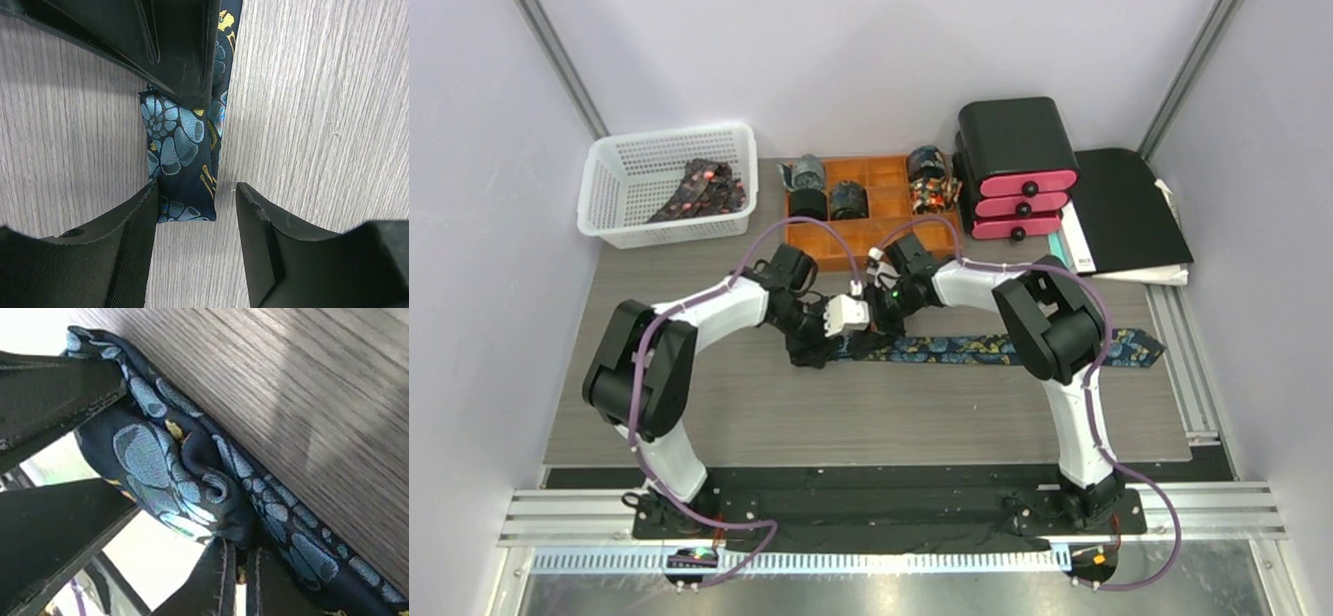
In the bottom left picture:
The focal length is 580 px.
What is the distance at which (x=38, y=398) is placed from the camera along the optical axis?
0.15 meters

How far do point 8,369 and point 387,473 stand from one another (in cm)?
10.2

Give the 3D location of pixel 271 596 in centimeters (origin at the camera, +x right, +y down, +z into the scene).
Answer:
(1.2, 2.3, 9.9)

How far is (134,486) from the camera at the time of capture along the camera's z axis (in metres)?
0.16

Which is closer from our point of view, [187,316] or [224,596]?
[224,596]

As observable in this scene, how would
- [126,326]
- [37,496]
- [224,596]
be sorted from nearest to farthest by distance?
[224,596]
[126,326]
[37,496]

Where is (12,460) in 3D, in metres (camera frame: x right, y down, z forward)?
(-0.045, 0.000, 0.141)

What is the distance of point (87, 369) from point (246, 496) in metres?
0.05

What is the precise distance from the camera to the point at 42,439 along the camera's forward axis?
0.14 meters

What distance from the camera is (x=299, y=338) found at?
102 millimetres

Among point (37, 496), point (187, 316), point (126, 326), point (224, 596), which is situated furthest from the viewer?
point (37, 496)

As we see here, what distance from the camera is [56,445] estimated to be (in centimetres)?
31.6

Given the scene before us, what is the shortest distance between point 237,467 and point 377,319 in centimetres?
6.1

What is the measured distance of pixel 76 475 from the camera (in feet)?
1.02

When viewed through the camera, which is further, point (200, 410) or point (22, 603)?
point (22, 603)

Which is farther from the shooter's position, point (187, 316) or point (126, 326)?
point (126, 326)

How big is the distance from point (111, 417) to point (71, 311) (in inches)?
2.08

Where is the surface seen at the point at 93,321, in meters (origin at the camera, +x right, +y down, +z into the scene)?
(-0.034, -0.043, 0.181)

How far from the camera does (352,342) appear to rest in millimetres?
91

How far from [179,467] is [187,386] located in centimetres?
2.2

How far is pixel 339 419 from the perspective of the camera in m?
0.10

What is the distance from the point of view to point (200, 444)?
0.14 m

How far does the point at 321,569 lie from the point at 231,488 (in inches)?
1.11
